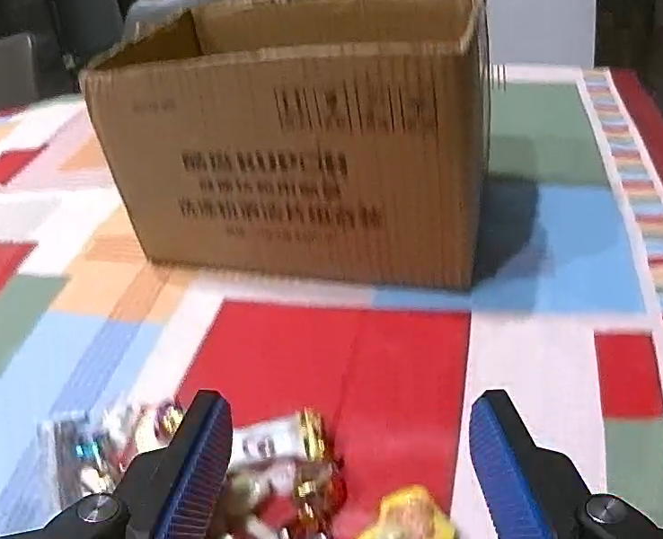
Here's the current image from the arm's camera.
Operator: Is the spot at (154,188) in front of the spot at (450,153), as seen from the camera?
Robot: No
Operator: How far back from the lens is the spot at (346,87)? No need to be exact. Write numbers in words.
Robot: Twenty-five centimetres
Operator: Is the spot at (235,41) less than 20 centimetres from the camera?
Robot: No
